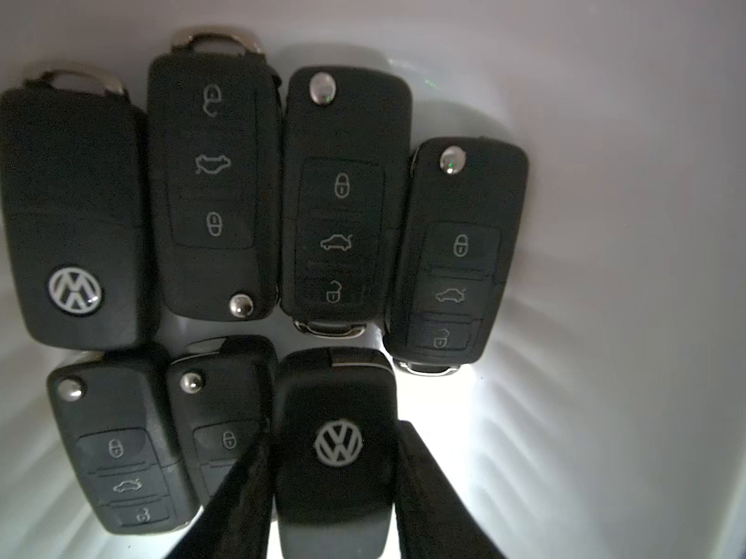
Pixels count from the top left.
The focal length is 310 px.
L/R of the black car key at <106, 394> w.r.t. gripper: Left
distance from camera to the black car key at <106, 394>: 8.7 centimeters
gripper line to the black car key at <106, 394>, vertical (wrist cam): Up: 1.9 centimeters
